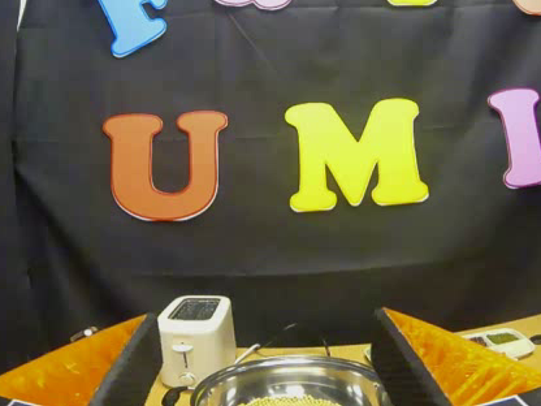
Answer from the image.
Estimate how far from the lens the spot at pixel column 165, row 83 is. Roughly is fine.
98 centimetres
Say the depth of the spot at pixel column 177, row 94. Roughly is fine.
98 centimetres
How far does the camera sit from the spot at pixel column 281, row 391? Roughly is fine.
57 centimetres
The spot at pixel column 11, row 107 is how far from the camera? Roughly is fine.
89 centimetres
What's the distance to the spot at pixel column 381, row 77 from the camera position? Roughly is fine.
97 centimetres
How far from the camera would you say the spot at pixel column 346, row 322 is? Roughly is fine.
97 centimetres
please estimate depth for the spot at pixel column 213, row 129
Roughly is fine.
98 centimetres
